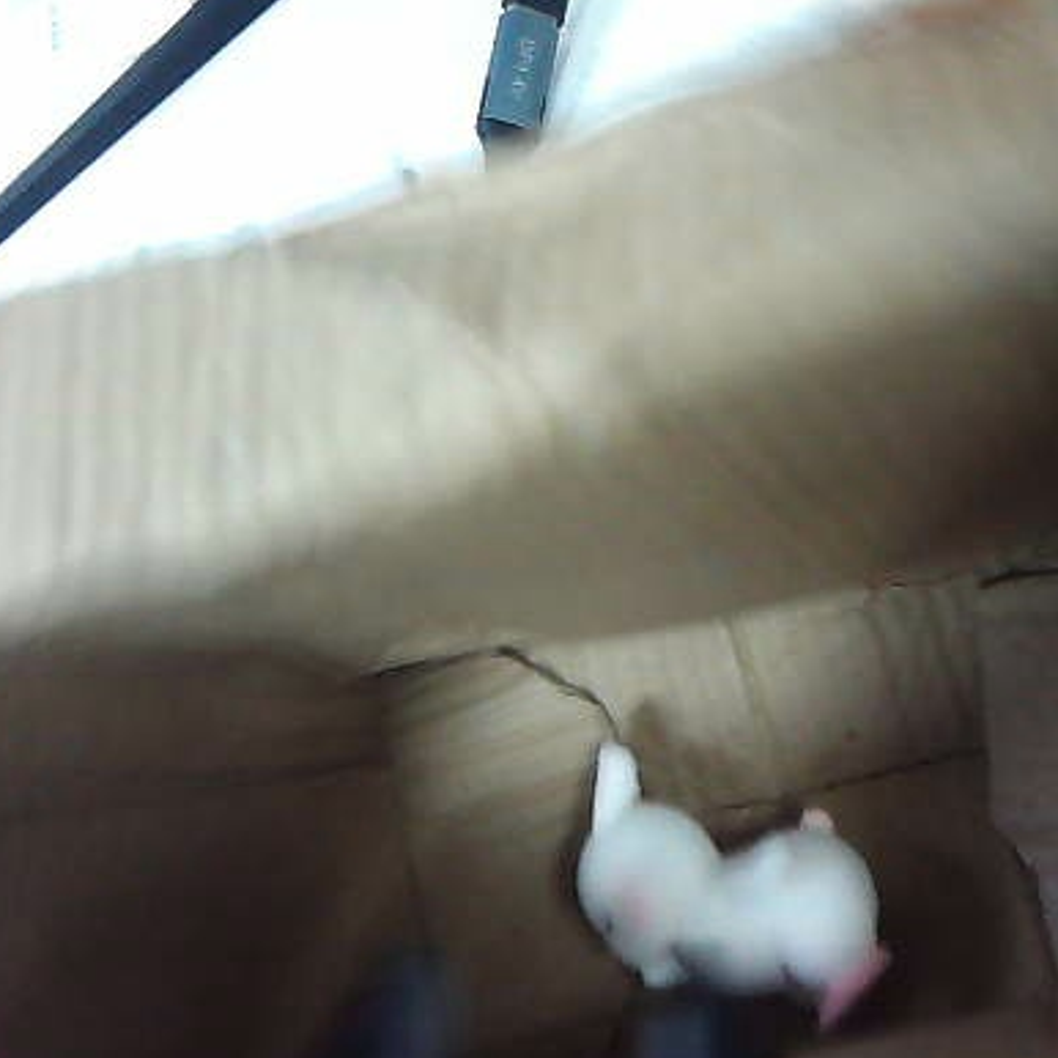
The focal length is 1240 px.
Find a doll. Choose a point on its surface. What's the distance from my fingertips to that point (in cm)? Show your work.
Where the fingertips would meet: at (565, 961), depth ≈ 9.6 cm
Doll: at (724, 900), depth ≈ 24.5 cm
Ahead = object depth - fingertip depth = 24.5 - 9.6 = 14.9 cm
Right of the fingertips ≈ 1.7 cm
Down from the fingertips ≈ 4.6 cm
Total distance = sqrt(ahead^2 + right^2 + down^2) = sqrt(14.9^2 + 1.7^2 + 4.6^2) = 15.7 cm
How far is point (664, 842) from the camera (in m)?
0.26
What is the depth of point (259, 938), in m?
0.23
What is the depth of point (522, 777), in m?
0.28
